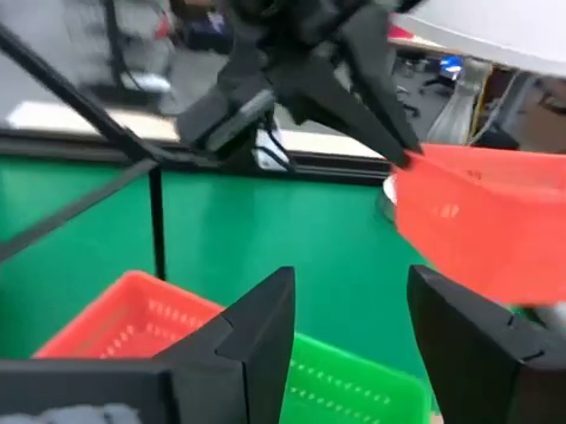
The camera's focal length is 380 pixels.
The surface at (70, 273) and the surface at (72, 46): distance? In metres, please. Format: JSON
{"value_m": 2.589}

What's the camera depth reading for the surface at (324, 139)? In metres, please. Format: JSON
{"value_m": 0.723}

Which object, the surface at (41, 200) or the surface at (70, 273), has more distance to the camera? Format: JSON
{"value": "surface at (41, 200)"}

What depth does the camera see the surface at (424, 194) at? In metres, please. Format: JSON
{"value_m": 0.194}

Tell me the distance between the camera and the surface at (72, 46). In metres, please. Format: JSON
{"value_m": 2.492}

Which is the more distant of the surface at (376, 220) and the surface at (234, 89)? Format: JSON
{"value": "surface at (376, 220)"}

